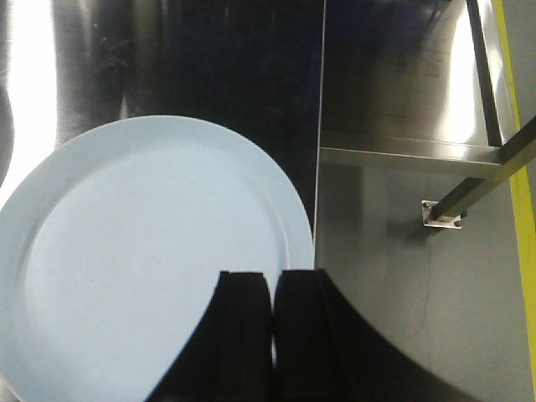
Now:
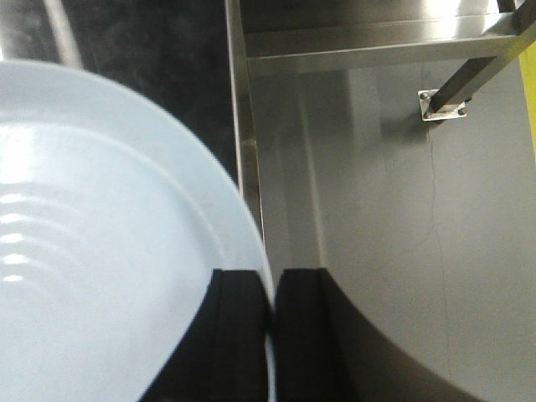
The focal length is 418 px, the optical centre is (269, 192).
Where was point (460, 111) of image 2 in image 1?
[456, 223]
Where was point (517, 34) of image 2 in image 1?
[502, 164]
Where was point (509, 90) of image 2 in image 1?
[502, 215]
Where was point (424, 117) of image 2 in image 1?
[424, 222]
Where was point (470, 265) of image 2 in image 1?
[455, 366]
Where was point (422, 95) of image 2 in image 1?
[425, 204]
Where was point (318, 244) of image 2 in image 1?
hidden
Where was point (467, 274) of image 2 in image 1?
[452, 374]
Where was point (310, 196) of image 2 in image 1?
hidden
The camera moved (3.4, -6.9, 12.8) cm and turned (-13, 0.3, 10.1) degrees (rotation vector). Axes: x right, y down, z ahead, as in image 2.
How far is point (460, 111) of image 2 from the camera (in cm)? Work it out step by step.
In image 1: (456, 223)
Lens distortion: small
With the camera's turn undone = (456, 223) rotated by (13, -0.3, -10.1) degrees = (451, 94)
Disparity in y = 94 - 111 = -17 px
Pixels from centre = 94 - 192 = -98 px
Depth = (focal length * move down - pixels from centre * move ahead) / disparity = (418 * (-6.9) - (-98) * 12.8) / (-17) = (-2884.2 - (-1254.4)) / (-17) = -1629.8 / (-17) = 95.9 cm
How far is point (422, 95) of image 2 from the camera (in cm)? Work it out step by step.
In image 1: (425, 204)
Lens distortion: small
With the camera's turn undone = (425, 204) rotated by (13, -0.3, -10.1) degrees = (418, 80)
Disparity in y = 80 - 95 = -15 px
Pixels from centre = 80 - 192 = -112 px
Depth = (focal length * move down - pixels from centre * move ahead) / disparity = (418 * (-6.9) - (-112) * 12.8) / (-15) = (-2884.2 - (-1433.6)) / (-15) = -1450.6 / (-15) = 96.7 cm
